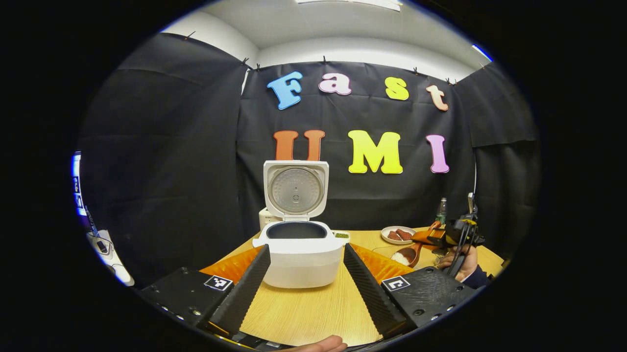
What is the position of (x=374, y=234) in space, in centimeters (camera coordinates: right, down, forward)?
(30.0, 31.0, 68.2)

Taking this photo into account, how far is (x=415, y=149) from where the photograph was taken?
2.618ft

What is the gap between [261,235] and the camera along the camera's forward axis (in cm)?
41.4

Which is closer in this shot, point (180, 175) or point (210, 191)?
point (180, 175)

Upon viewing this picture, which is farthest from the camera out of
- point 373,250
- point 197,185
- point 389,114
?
point 389,114

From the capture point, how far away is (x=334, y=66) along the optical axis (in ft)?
2.79

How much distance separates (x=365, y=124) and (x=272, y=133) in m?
0.58

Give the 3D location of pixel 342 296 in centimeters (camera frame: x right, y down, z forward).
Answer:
(7.1, 32.5, 27.3)

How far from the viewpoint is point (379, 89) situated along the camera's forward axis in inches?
32.00

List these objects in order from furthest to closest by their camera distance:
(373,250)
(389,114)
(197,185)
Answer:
(389,114) > (197,185) > (373,250)

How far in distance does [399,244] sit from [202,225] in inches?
37.95

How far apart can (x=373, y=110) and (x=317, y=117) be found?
1.178 feet

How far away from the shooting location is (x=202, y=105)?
0.61 m

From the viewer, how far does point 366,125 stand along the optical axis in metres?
0.85

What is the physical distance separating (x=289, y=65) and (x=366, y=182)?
1.13 metres

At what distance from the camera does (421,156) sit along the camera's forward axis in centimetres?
78.5

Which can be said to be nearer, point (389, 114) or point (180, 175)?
point (180, 175)

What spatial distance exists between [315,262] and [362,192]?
63.9cm

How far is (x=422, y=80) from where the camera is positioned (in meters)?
0.71

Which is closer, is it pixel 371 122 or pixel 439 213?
pixel 439 213

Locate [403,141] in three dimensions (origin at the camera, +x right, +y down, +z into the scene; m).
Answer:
(0.547, -0.258, 0.813)

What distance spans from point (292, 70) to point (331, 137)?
2.305 ft

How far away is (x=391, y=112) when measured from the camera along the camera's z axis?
817 mm
